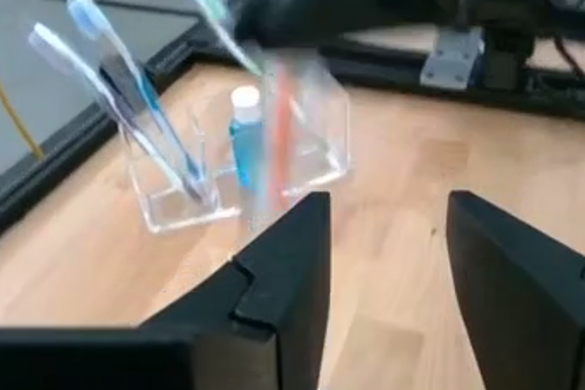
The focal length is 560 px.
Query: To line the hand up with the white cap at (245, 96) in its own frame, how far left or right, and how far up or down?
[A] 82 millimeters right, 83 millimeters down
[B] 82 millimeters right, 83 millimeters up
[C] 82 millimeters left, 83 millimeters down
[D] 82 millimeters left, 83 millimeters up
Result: C
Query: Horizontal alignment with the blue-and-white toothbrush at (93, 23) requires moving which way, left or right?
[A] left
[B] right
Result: A
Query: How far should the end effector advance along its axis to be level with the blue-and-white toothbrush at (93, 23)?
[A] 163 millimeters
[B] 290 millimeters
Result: B
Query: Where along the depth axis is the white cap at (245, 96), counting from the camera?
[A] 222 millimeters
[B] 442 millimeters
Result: B
